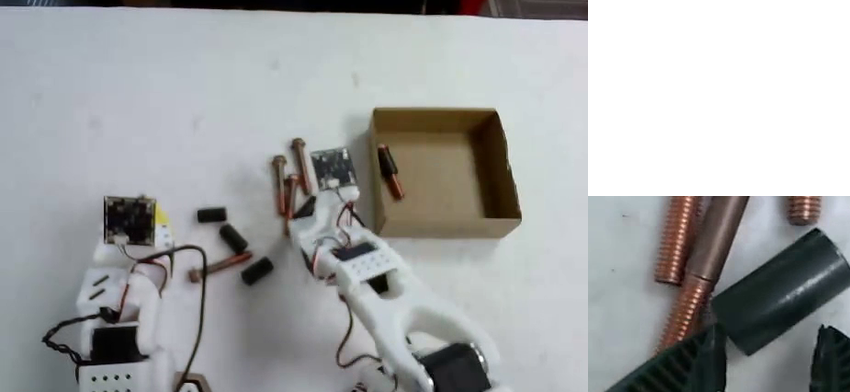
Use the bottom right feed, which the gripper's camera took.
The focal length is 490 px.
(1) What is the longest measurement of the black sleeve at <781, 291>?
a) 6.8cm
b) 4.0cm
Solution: b
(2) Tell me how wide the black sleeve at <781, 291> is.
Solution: 1.9cm
